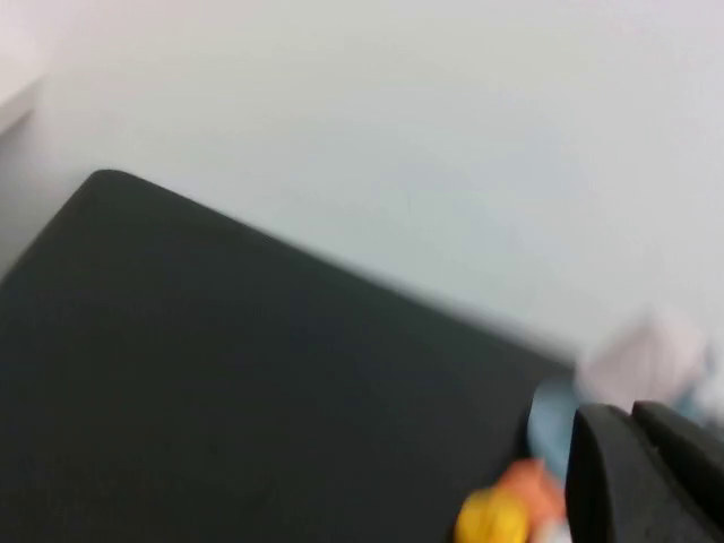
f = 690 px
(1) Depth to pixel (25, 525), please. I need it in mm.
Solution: ~340 mm
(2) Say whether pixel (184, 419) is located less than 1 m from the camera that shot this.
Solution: Yes
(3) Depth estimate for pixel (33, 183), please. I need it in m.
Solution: ~0.663 m
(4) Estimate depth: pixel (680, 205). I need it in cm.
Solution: ~70.6 cm
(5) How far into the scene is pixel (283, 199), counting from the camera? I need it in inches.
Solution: ~26.9 in
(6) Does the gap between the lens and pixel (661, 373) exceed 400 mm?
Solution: Yes
